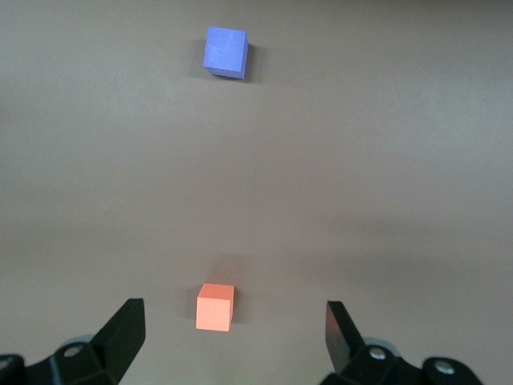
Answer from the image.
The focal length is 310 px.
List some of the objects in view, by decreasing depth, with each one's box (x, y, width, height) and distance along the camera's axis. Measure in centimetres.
1. orange cube: [196, 283, 38, 48]; 55.5 cm
2. blue cube: [204, 26, 44, 53]; 48.1 cm

